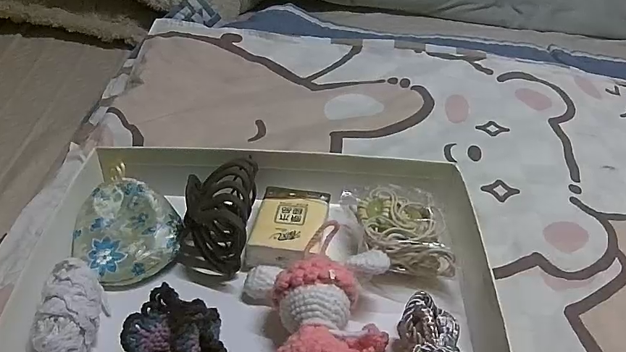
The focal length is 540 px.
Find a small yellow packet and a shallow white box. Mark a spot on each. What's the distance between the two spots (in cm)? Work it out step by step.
Small yellow packet: at (288, 228), depth: about 40.2 cm
Shallow white box: at (277, 156), depth: about 44.2 cm
Offset across the image: about 6.2 cm
Depth offset = 44.2 - 40.2 = 4.0 cm
Distance = sqrt(offset across the image^2 + depth offset^2) = sqrt(6.2^2 + 4.0^2) = 7.4 cm
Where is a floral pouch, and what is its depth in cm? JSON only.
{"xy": [124, 236], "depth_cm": 38.6}
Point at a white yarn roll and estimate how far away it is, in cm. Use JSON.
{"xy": [64, 324], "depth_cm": 30.8}
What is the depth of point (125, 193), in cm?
41.2
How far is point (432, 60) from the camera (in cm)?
63.4
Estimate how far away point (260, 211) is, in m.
0.43
